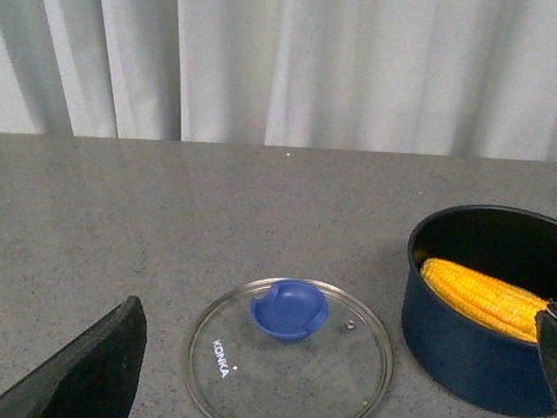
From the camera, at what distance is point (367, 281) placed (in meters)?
0.481

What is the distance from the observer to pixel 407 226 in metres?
0.565

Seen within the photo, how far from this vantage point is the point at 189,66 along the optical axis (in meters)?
0.683

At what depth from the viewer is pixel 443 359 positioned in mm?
358

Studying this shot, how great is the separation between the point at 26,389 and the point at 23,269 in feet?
1.590

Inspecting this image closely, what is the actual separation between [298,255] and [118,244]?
0.647 feet

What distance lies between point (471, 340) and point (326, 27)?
47.8 cm

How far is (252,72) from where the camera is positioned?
2.334ft

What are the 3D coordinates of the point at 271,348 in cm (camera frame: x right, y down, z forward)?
(-0.6, 11.6, 40.7)

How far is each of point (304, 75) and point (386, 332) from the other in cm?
40.0

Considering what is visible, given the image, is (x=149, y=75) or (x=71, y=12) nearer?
(x=71, y=12)

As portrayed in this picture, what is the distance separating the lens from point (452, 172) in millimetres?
682

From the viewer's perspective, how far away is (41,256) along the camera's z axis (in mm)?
518

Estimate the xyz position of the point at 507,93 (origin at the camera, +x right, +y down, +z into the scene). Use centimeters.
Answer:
(32.0, -16.1, 67.3)

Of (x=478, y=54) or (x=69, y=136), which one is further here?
(x=69, y=136)

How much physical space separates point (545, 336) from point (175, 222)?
20.13 inches

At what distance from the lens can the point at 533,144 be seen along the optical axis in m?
0.712

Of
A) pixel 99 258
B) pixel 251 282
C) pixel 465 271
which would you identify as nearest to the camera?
pixel 465 271

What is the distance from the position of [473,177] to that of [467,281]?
1.090 ft

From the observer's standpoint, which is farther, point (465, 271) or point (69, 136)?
point (69, 136)

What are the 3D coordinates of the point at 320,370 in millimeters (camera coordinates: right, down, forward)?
(33, 129, 386)

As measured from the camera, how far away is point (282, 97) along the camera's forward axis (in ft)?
2.289

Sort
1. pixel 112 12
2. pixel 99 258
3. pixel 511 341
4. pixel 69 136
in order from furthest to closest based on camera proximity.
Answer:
pixel 69 136 → pixel 112 12 → pixel 99 258 → pixel 511 341
